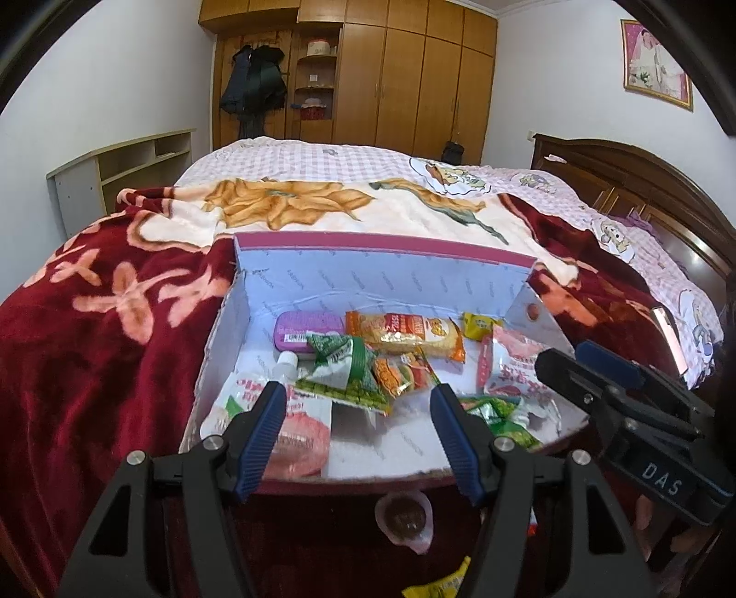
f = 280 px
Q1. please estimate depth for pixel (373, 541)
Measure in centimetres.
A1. 13.0cm

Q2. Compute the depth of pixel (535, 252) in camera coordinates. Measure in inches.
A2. 19.4in

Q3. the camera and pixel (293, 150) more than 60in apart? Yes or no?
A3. no

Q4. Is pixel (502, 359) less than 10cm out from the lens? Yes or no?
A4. no

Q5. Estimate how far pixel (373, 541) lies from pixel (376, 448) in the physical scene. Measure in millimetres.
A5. 65mm

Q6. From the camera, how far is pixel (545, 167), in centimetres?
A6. 152.8cm

